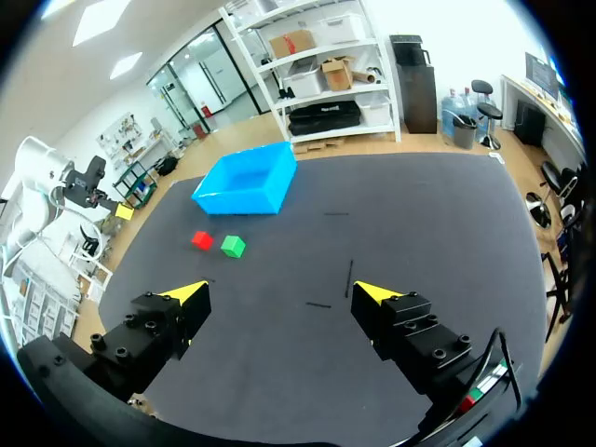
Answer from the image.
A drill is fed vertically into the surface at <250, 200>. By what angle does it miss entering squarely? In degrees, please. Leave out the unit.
88
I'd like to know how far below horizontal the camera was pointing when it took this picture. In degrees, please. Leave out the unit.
47
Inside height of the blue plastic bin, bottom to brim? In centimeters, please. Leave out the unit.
7.1
